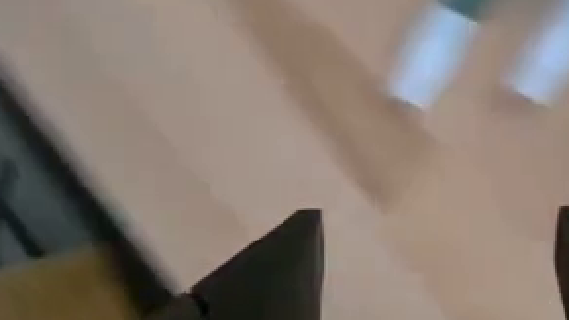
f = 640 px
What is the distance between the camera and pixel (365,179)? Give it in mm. around 201 mm
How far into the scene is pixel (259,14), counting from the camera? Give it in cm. around 20.8 cm
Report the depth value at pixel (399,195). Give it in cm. around 19.5 cm
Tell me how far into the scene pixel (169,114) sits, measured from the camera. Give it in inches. around 9.7 in
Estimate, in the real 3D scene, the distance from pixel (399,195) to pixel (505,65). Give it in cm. around 5.4 cm
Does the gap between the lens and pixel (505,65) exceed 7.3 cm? yes
